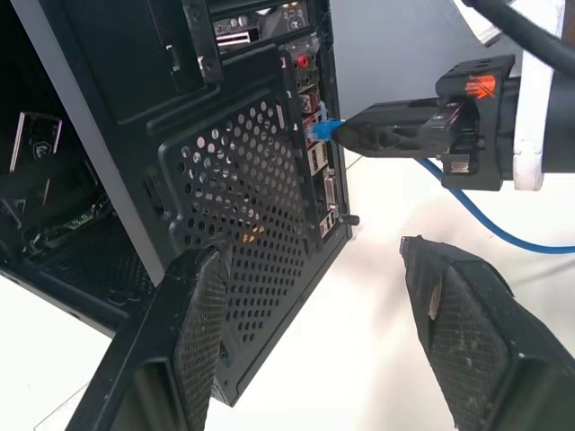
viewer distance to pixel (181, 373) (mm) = 62
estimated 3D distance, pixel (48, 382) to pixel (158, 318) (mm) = 262
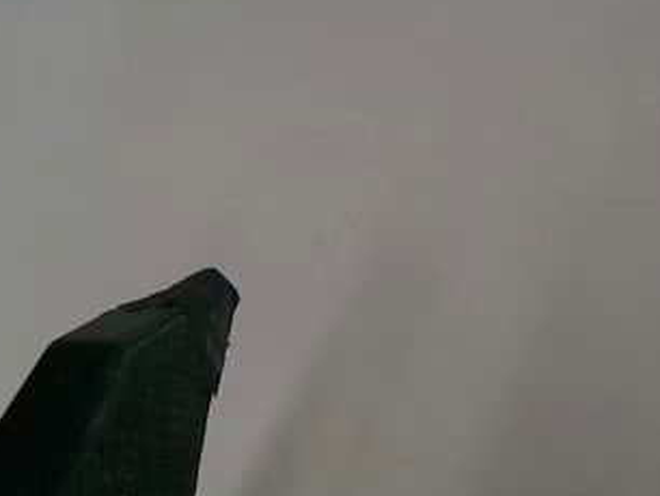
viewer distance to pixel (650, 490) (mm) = 136
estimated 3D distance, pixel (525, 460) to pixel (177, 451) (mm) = 81
